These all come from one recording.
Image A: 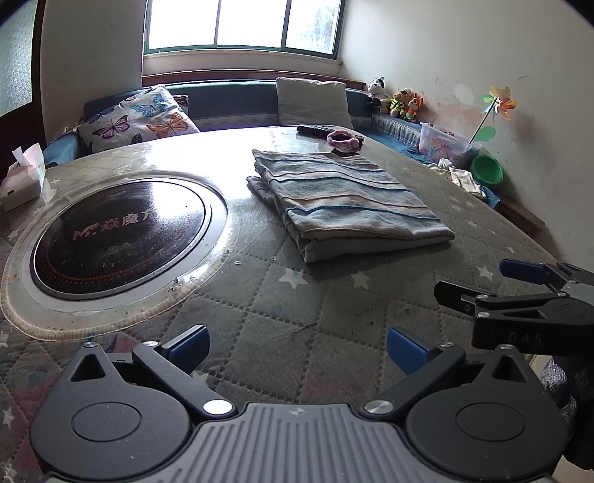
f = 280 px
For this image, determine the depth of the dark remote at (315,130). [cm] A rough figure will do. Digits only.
60

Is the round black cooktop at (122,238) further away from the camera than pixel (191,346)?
Yes

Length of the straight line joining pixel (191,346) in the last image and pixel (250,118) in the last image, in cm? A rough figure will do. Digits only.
195

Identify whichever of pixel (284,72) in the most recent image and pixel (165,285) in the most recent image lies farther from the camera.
pixel (284,72) in the most recent image

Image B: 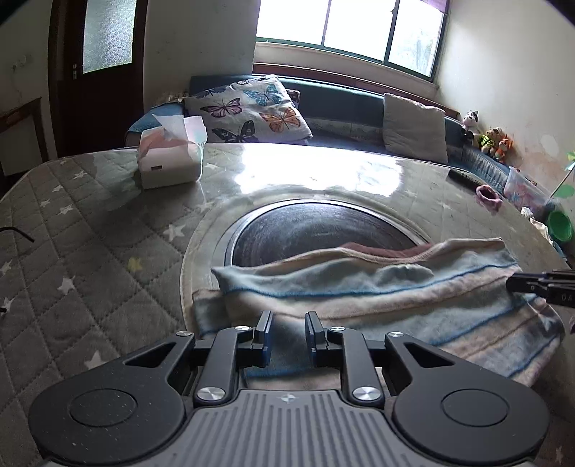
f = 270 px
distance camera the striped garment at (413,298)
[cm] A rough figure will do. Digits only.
22

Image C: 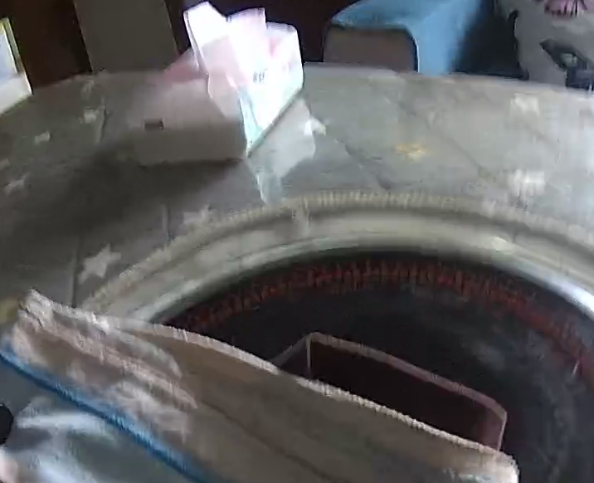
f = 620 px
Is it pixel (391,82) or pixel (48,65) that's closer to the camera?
pixel (391,82)

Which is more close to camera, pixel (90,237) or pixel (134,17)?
pixel (90,237)

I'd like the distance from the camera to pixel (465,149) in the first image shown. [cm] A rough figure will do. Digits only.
146

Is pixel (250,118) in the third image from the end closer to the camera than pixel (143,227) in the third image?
No

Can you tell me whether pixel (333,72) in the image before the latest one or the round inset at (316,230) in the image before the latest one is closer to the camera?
round inset at (316,230) in the image before the latest one

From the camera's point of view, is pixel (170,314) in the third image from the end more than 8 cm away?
Yes

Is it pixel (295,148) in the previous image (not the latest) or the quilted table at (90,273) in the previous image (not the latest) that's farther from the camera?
pixel (295,148) in the previous image (not the latest)

